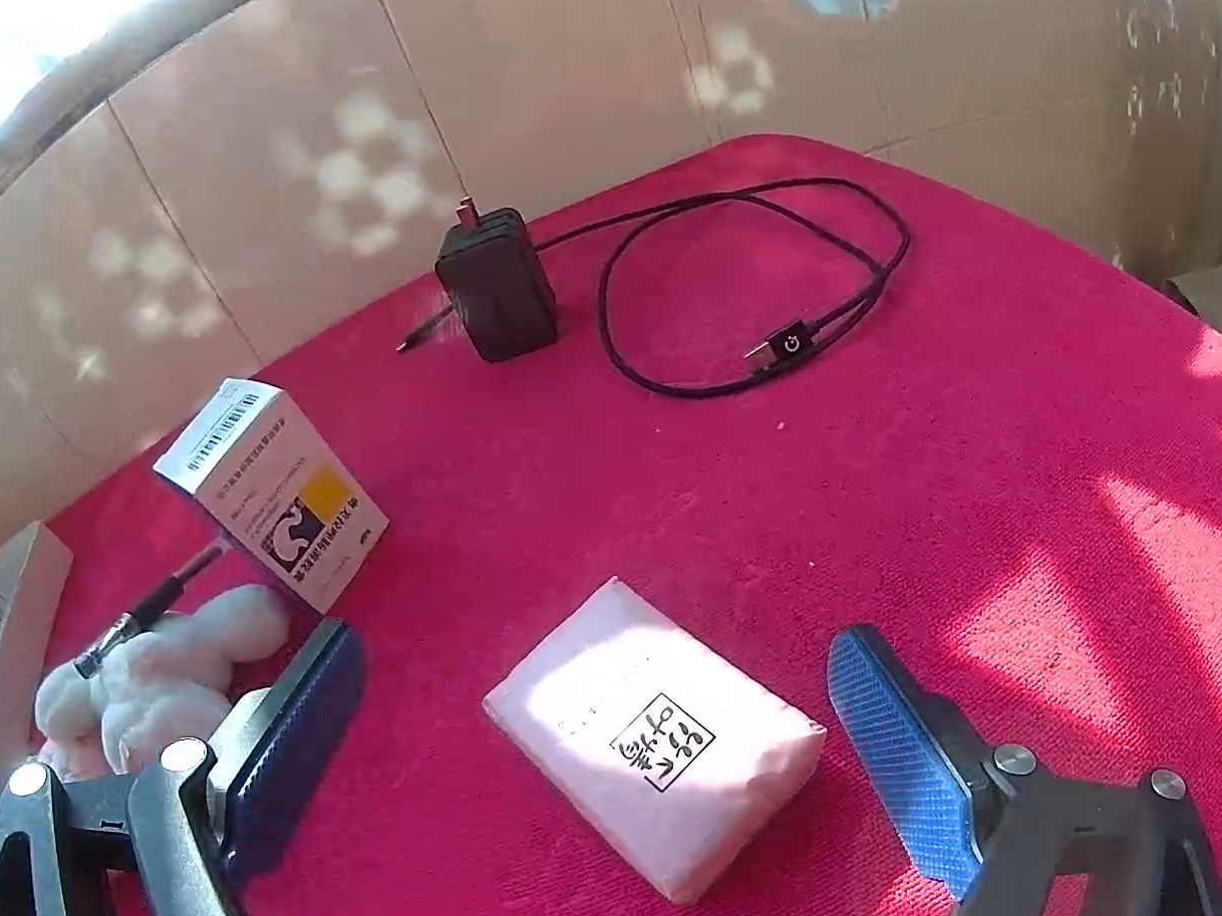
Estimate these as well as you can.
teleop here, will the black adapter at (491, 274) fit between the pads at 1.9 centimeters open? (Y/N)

N

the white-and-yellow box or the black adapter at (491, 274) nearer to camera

the white-and-yellow box

